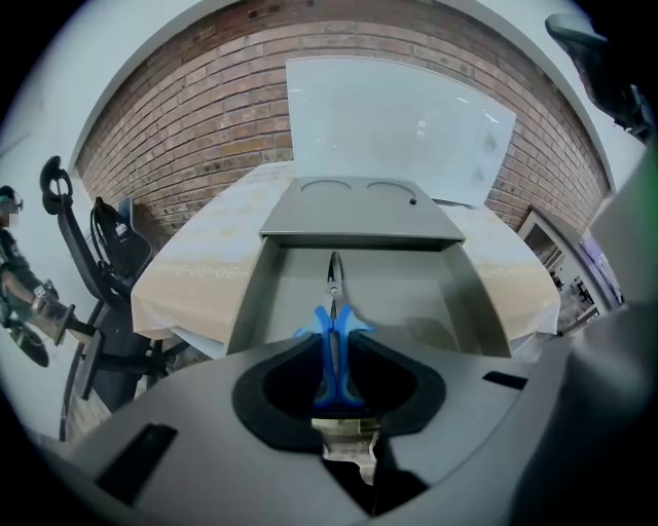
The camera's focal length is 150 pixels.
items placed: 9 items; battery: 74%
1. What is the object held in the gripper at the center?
It is a pair of pliers with blue handles.
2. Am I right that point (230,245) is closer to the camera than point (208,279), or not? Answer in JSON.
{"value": false}
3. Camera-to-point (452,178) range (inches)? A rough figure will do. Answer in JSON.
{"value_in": 11}
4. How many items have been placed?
9 items
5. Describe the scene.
A gripper holds a blue-handled tool over an open grey container on a table with a pale patterned cloth. Behind it, a white panel stands against a brick wall. A black chair and part of a person are visible on the left.
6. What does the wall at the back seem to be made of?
It seems to be made of bricks.
